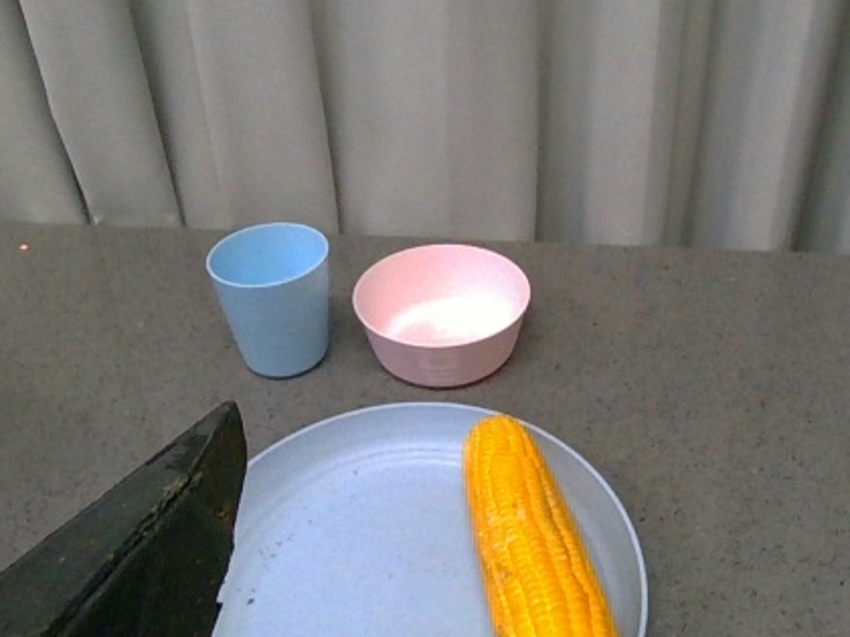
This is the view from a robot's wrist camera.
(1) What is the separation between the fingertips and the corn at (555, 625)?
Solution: 26.7 cm
